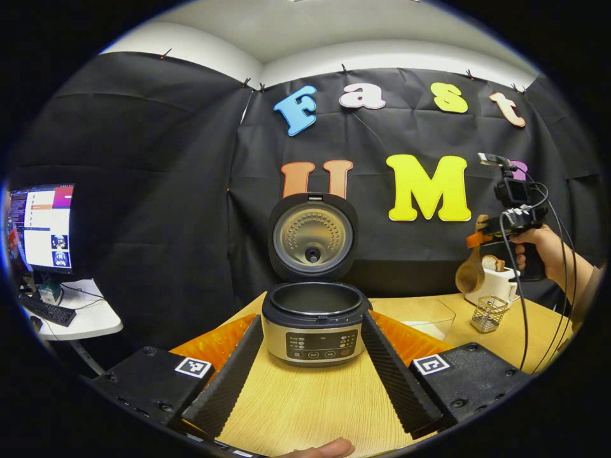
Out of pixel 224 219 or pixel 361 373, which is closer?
pixel 361 373

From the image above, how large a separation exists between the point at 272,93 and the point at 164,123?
26.15 inches

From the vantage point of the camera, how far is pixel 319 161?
83.4 cm

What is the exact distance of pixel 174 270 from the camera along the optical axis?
0.72m

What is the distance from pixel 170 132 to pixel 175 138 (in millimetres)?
46

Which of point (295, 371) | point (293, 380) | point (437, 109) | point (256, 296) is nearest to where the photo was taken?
point (293, 380)

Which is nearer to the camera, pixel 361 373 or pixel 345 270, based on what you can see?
pixel 361 373

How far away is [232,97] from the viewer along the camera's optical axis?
0.89 m

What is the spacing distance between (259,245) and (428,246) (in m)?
0.71

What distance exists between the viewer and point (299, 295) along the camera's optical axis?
42.6 cm

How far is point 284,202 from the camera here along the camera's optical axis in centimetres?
44.7

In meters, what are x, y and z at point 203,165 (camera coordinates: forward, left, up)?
(0.826, 0.487, 0.340)

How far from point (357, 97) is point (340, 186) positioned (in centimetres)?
52.9

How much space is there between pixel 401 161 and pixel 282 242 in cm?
57.7

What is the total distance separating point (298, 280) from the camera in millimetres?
487

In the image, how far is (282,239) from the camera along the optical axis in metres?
0.48

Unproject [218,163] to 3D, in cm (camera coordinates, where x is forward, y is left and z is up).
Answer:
(88.9, 43.5, 36.7)

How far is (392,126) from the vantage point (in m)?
0.69

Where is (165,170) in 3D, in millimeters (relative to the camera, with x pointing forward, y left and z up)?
(687, 610, 290)

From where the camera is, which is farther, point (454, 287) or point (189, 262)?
point (189, 262)

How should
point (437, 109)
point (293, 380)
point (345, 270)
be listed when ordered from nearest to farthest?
1. point (293, 380)
2. point (345, 270)
3. point (437, 109)

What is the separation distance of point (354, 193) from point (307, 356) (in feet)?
2.18

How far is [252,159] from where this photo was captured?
924 mm
